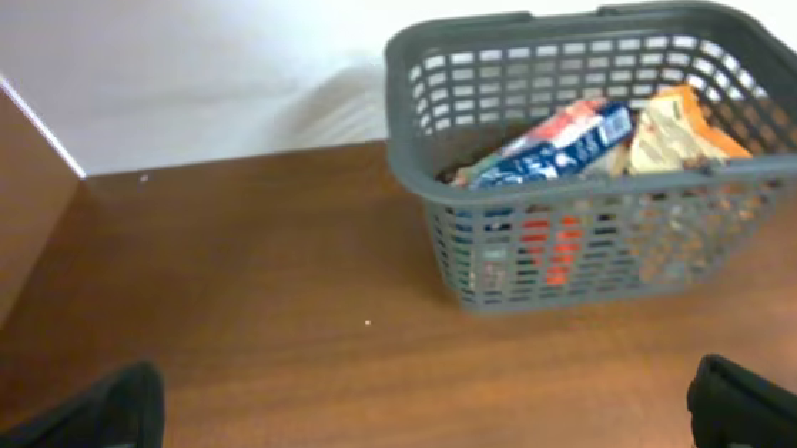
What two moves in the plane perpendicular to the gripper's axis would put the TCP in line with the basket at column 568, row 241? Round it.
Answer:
Move the gripper 11 centimetres to the right and 15 centimetres down.
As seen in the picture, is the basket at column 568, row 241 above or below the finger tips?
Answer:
The basket at column 568, row 241 appears above the finger tips in the picture.
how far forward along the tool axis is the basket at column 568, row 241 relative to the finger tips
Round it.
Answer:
About 33 centimetres.
